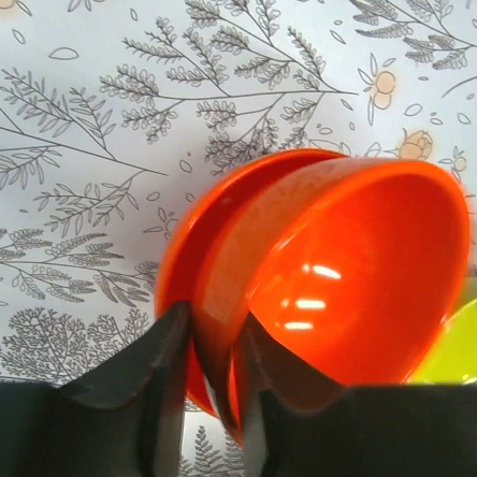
Figure out whether the orange bowl @ (345,257) lies left or right of the hand.
right

What advance is still needed to bring the fingertips level with the orange bowl @ (345,257)?
3.4 centimetres

